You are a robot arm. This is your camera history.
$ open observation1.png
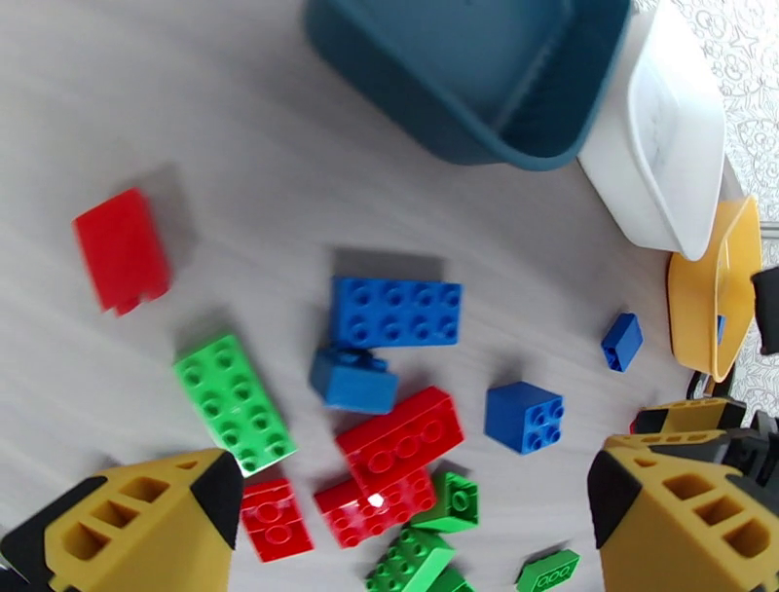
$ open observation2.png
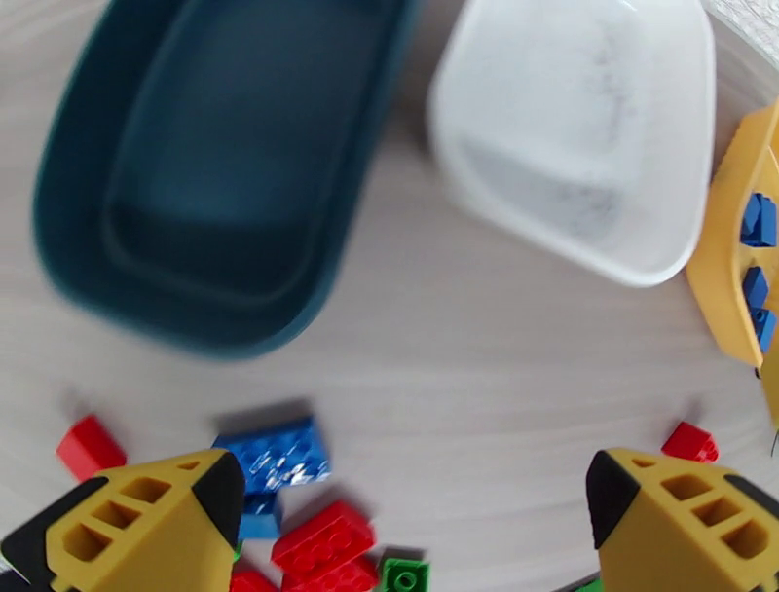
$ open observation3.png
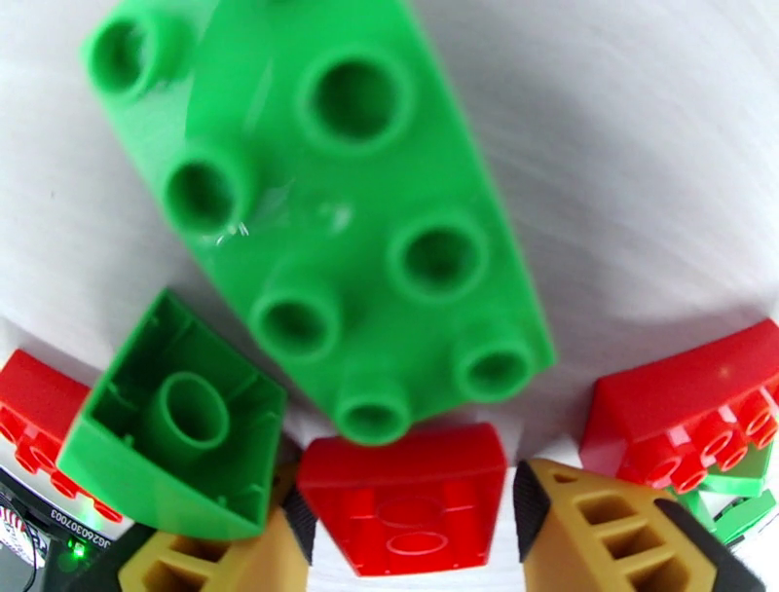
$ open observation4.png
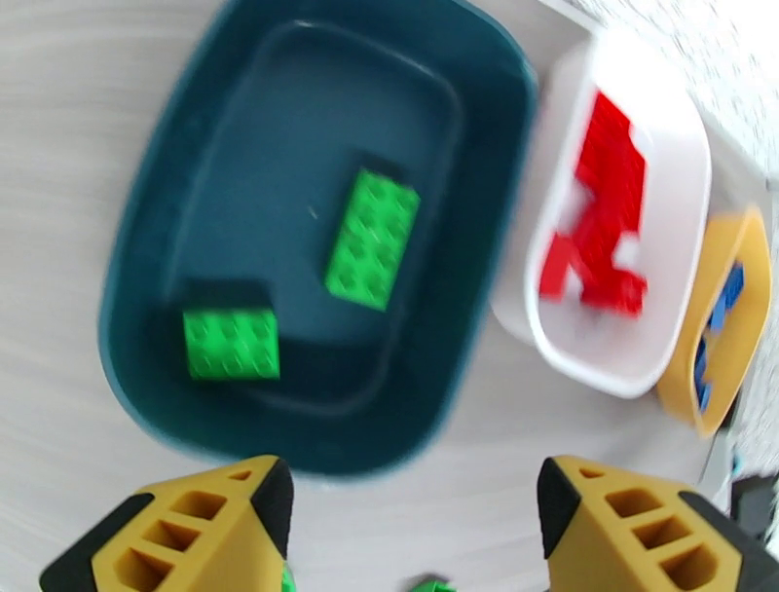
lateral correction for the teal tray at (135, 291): left
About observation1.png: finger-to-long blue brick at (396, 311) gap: 0.110 metres
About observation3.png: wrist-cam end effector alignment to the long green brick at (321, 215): left: 0.010 metres, up: 0.073 metres
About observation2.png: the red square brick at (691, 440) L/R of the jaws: right
